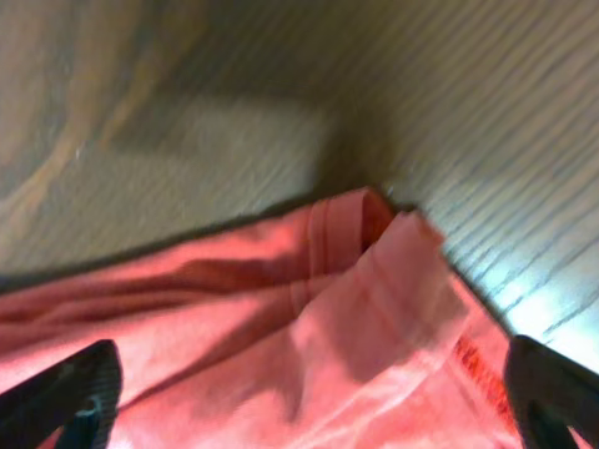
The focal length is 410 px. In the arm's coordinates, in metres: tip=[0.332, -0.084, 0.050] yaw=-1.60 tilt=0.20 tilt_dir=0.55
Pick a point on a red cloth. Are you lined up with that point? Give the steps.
Red cloth: pixel (317, 281)
Going straight down, the gripper lands at: (327, 277)
Error right in the picture ≈ -0.004 m
Error up in the picture ≈ -0.002 m
Picture right, in the arm's axes = (cos(yaw), sin(yaw)) = (cos(-1.60), sin(-1.60)) = (-0.029, -1.000)
Picture up, in the arm's axes = (-sin(yaw), cos(yaw)) = (1.000, -0.029)
Move = error right × picture right + error up × picture up = -0.004 × (-0.029, -1.000) + (-0.002) × (1.000, -0.029) = (-0.002, 0.004) m
New position = tip + move = (0.332, -0.084) + (-0.002, 0.004) = (0.330, -0.080) m
Distance to move = √((-0.002)² + 0.004²) = 0.004 m
Lined up (within 0.02 m)? 0.004 < 0.02, so yes
